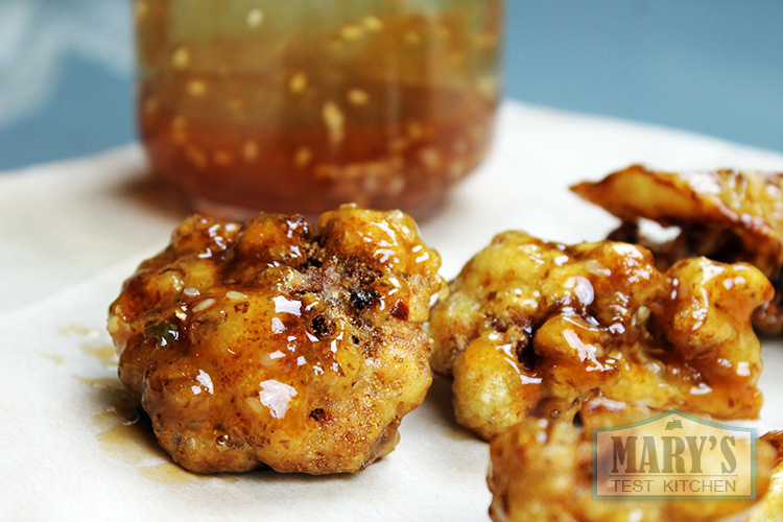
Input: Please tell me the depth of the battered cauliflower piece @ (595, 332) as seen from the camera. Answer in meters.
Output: 0.217 m
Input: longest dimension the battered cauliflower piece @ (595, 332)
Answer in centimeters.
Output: 5.0 cm
